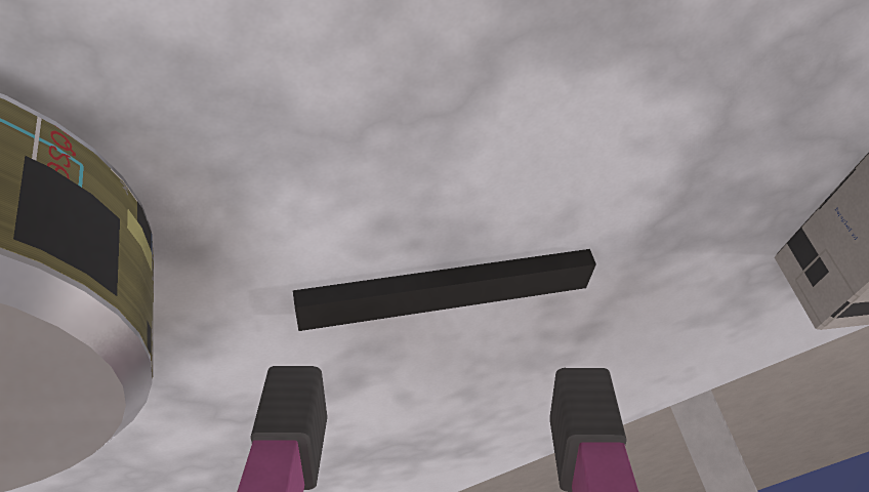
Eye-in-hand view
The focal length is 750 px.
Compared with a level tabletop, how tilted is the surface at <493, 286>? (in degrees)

around 0°

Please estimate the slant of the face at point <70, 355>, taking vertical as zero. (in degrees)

around 90°

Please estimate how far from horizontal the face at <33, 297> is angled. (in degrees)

around 45°

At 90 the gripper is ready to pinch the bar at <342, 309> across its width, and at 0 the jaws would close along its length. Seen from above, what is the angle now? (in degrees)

around 4°

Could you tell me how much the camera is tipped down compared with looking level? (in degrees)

around 34°

